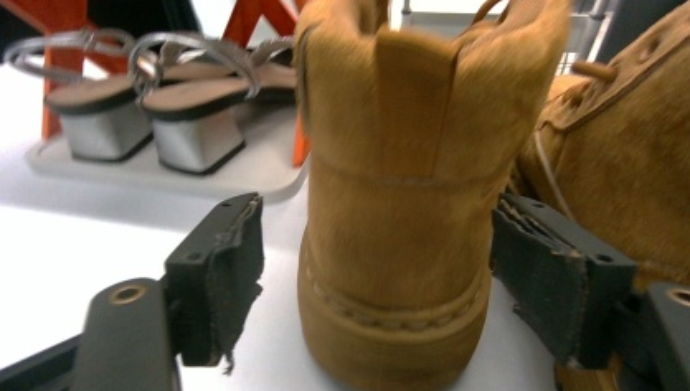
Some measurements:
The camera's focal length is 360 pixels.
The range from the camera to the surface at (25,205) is 0.262 meters.
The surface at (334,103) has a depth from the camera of 0.096 meters.
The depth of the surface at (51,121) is 0.313 meters.
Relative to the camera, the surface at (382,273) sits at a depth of 0.098 meters.
